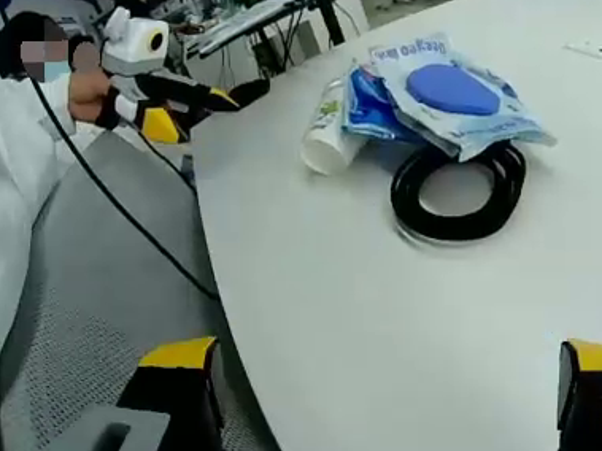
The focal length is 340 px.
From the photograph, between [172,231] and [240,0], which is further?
[240,0]

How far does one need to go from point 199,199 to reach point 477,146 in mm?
350

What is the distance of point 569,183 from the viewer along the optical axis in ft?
0.667

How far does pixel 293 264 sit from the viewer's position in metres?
0.285

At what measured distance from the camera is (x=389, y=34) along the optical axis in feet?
2.034

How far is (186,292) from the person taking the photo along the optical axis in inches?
12.43

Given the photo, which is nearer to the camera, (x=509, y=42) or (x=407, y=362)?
(x=407, y=362)

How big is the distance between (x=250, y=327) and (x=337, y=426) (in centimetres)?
10.8

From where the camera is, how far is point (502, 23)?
473mm

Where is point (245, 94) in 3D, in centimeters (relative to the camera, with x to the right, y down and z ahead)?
(-11.9, -25.2, 62.5)

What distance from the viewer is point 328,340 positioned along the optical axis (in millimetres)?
222

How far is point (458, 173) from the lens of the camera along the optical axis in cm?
26.7

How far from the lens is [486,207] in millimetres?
223

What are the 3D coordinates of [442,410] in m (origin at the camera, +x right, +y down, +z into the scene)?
(0.071, 0.106, 0.155)

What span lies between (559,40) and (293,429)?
613 millimetres

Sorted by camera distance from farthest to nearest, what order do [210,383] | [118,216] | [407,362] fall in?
[118,216], [407,362], [210,383]

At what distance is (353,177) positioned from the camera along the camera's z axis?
0.329 meters

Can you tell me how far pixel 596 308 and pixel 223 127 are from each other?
23.66 inches

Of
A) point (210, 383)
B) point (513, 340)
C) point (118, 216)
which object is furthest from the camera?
point (118, 216)

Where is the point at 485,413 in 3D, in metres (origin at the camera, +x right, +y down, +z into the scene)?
(0.092, 0.107, 0.142)

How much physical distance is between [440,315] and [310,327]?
9.2cm

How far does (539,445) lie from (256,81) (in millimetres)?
694

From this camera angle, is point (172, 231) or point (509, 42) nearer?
point (172, 231)
